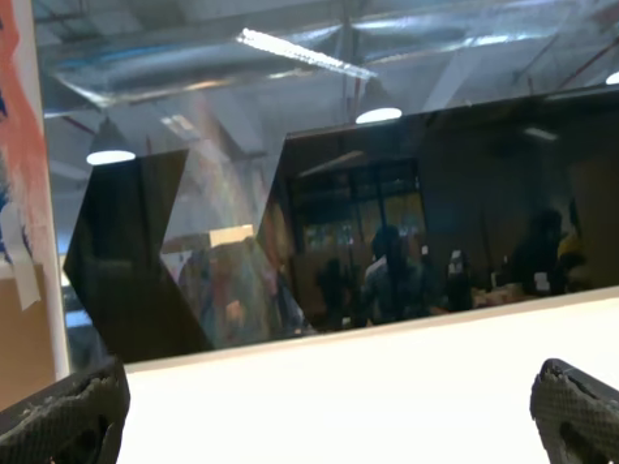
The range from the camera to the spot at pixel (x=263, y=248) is 884 mm.
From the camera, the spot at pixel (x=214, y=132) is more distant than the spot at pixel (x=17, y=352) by 150 mm.
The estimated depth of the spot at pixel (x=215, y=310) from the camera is 883 mm.
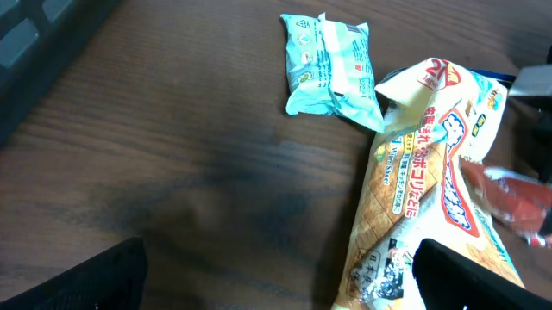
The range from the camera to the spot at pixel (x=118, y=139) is 188 mm.
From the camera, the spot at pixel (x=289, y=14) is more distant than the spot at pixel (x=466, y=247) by 109 mm.
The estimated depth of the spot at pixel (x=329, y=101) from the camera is 216 mm.
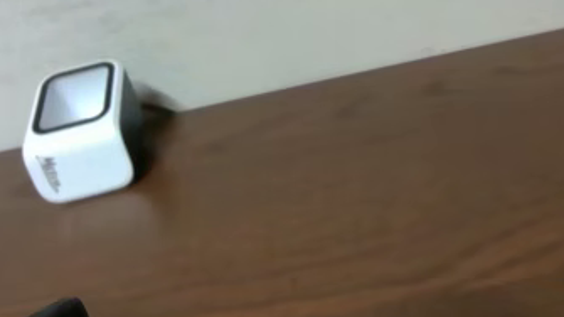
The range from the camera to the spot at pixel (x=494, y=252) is 316 mm.
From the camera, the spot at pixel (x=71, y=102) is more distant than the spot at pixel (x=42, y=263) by 101 mm.
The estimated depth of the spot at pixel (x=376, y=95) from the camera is 536 mm.
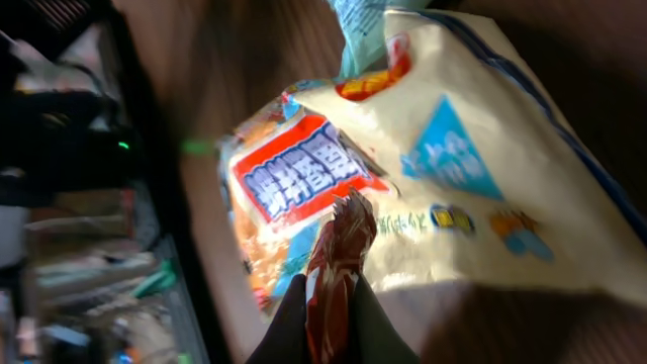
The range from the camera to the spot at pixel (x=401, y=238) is 135 mm.
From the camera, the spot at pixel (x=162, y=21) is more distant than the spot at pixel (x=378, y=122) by 241 mm.
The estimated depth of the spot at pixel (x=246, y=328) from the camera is 273 mm.
